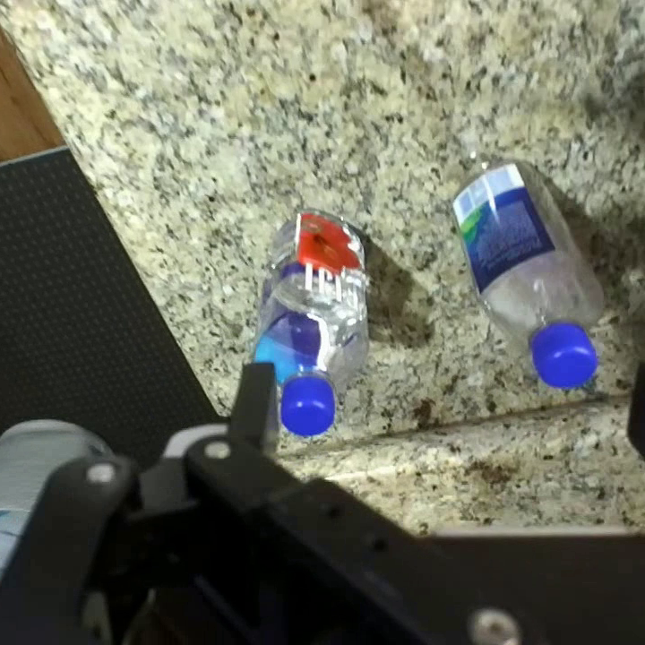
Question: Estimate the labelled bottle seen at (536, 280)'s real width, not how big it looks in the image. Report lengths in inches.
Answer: I'd put it at 2.3 inches.

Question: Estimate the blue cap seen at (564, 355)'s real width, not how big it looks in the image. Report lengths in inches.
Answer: I'd put it at 1.2 inches.

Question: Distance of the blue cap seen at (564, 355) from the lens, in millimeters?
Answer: Around 329 millimeters.

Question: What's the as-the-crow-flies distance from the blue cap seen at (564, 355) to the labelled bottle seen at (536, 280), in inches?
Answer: They're about 1.8 inches apart.

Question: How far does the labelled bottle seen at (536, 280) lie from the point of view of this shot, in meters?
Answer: That's 0.353 meters.

